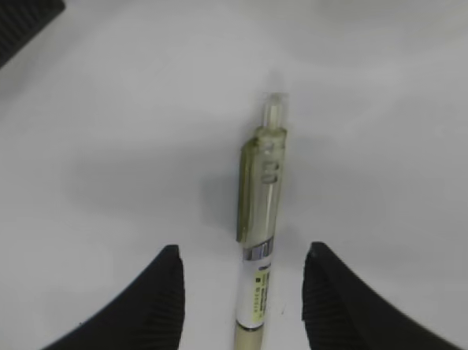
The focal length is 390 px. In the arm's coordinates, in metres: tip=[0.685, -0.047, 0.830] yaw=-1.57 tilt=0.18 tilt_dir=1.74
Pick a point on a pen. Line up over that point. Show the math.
Pen: pixel (259, 237)
Going straight down, the gripper lands at: (251, 213)
Error right in the picture: about 0.004 m
Error up in the picture: about -0.010 m
Picture right, in the arm's axes = (cos(yaw), sin(yaw)) = (cos(-1.57), sin(-1.57)) = (0.001, -1.000)
Picture up, in the arm's axes = (-sin(yaw), cos(yaw)) = (1.000, 0.001)
Move = error right * picture right + error up * picture up = 0.004 * (0.001, -1.000) + (-0.010) * (1.000, 0.001) = (-0.010, -0.004) m
New position = tip + move = (0.685, -0.047) + (-0.010, -0.004) = (0.675, -0.051) m
Length of the move = sqrt((-0.010)^2 + (-0.004)^2) = 0.011 m
Lined up to begin with (within 0.02 m)? 0.011 < 0.02, so yes
